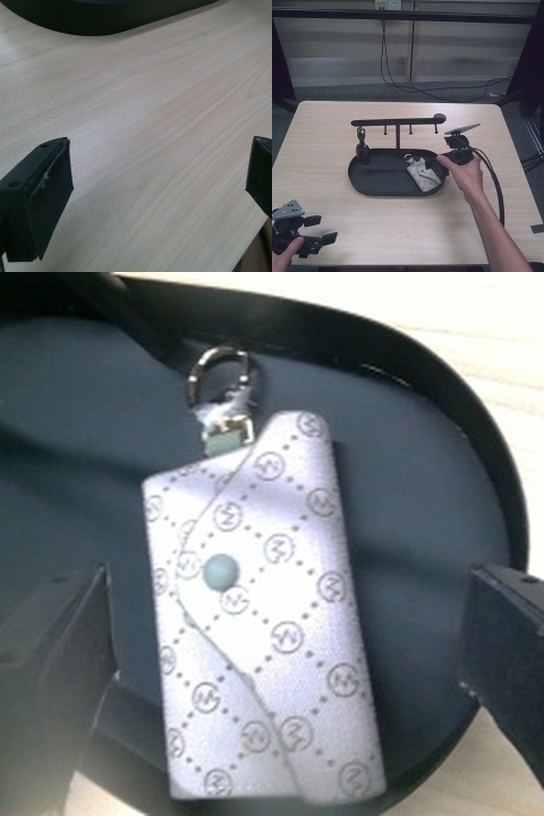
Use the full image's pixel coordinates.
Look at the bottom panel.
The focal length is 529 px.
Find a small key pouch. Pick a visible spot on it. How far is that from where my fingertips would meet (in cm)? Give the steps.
Where the fingertips would meet: at (280, 603), depth ≈ 11.2 cm
Small key pouch: at (261, 611), depth ≈ 14.2 cm
Forward = object depth - fingertip depth = 14.2 - 11.2 = 3.0 cm
Right of the fingertips ≈ -0.3 cm
Down from the fingertips ≈ 0.4 cm
Distance = √(forward² + right² + down²) = √(3.0² + (-0.3)² + 0.4²) = 3.0 cm
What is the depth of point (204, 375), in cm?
19.2
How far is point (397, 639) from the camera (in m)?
0.153
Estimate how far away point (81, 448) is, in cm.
21.0
